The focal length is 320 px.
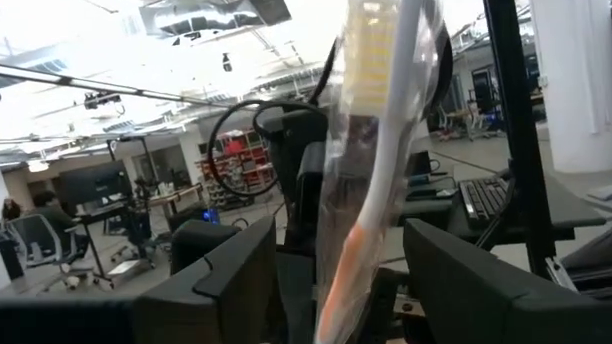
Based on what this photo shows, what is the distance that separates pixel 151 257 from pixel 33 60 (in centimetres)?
250.0

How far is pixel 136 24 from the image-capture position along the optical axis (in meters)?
3.384

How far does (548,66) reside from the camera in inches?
120.04

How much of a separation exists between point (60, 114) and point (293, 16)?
11.085 feet

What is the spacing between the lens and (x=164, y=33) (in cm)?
364.5

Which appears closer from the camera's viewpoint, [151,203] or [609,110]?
[609,110]

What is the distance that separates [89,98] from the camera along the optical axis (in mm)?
4455

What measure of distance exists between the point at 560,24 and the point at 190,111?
4526 mm

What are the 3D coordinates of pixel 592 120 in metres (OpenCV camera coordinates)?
(2.706, -0.487, 2.986)

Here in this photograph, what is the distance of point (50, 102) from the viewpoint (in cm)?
432.4

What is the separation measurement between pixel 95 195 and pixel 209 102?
6.493ft

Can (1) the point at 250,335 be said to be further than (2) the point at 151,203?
No

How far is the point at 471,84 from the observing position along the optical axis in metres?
4.335

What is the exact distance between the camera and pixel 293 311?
175 millimetres

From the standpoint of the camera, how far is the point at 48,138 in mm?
4353

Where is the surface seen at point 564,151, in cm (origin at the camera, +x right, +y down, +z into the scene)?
(261.7, -20.8, 320.4)

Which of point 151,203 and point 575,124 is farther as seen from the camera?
point 151,203

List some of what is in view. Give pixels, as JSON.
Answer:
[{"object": "orange stretch", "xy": [338, 276]}]
